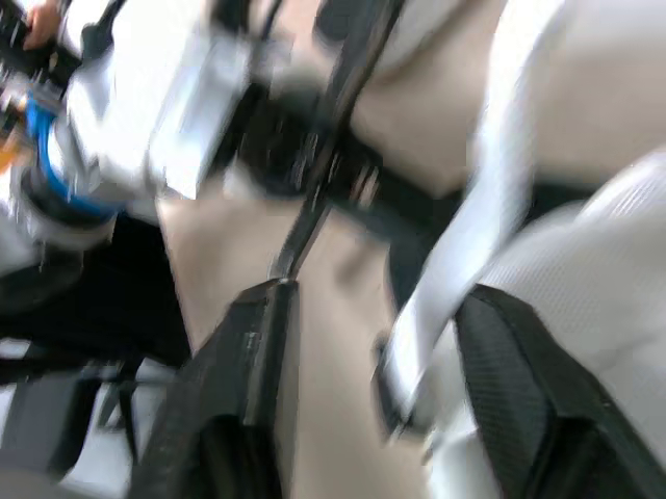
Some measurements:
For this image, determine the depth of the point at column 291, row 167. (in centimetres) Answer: 14.0
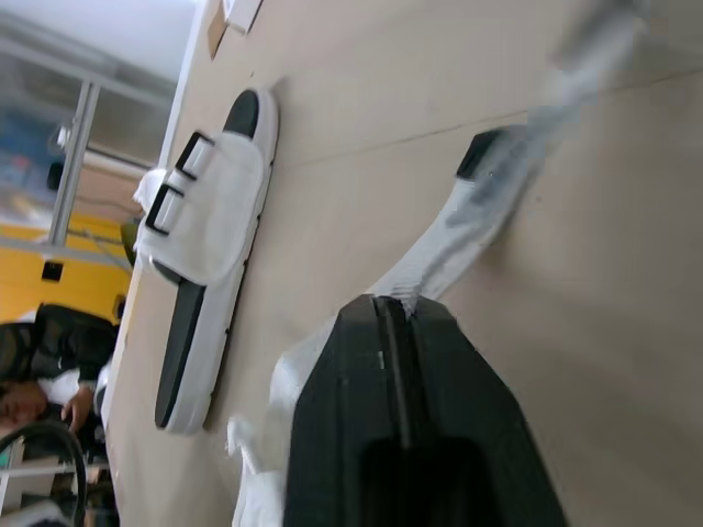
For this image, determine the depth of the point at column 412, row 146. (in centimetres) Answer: 18.9
